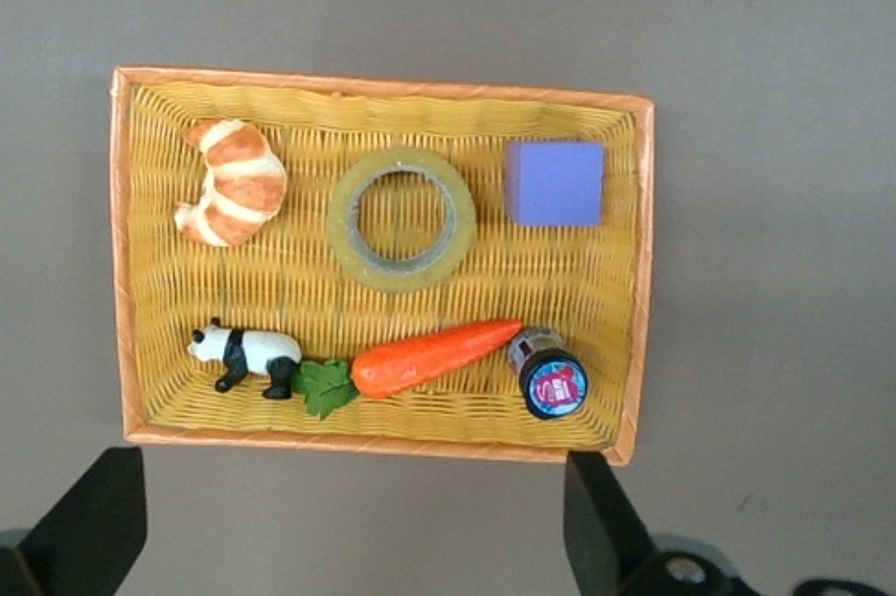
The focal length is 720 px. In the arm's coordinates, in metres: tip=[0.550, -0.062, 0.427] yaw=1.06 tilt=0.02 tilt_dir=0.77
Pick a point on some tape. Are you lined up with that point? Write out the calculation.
Tape: at (387, 275)
Spot straight below the gripper: (380, 252)
Gap right in the image ≈ 0.005 m
Gap up in the image ≈ -0.012 m
Image right, in the arm's axes = (cos(yaw), sin(yaw)) = (cos(1.06), sin(1.06)) = (0.489, 0.872)
Image up, in the arm's axes = (-sin(yaw), cos(yaw)) = (-0.872, 0.489)
Move = gap right × image right + gap up × image up = 0.005 × (0.489, 0.872) + (-0.012) × (-0.872, 0.489) = (0.013, -0.002) m
Goal = tip + move = (0.550, -0.062) + (0.013, -0.002) = (0.563, -0.064) m
Length of the move = √(0.013² + (-0.002)²) = 0.013 m
Lined up (within 0.02 m)? 0.013 < 0.02, so yes
